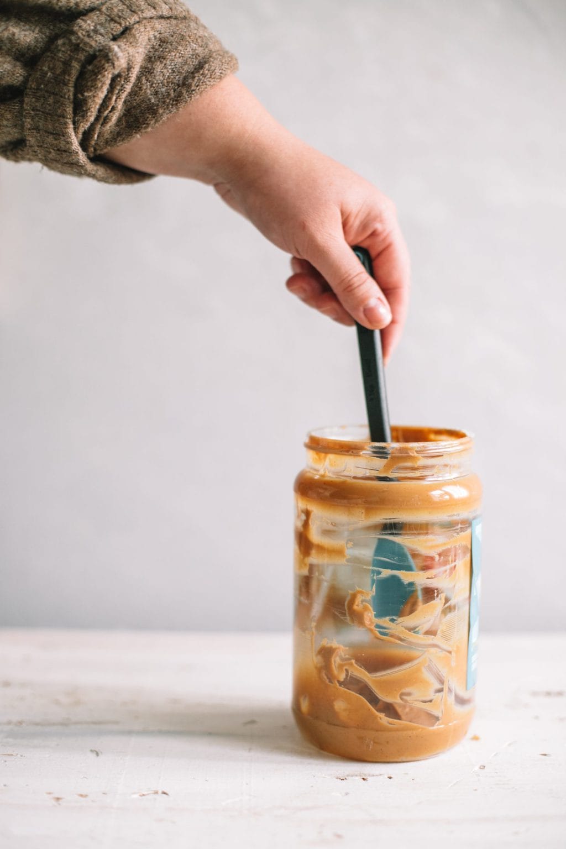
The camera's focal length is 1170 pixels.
**Question:** Camera distance of the spoon in jar near 380,433?
**Answer:** Depth: 24.3 inches.

**Question:** Is the empty peanut butter jar near 387,592 further back in the scene than the spot at pixel 451,134? Reply YES or NO.
**Answer:** NO

**Question:** I want to know how far the spot at pixel 340,371 is from the camera.
**Answer:** I'd estimate 32.0 inches.

**Question:** Is the spot at pixel 431,202 less than 21 inches away from where the picture was taken? Reply YES or NO.
**Answer:** NO

**Question:** I'd like to know the distance between the spoon in jar near 380,433 and the spot at pixel 431,202.
**Answer:** The distance is about 9.7 inches.

**Question:** From where this photo was taken, how far away is the spot at pixel 506,218?
**Answer:** Roughly 31.7 inches.

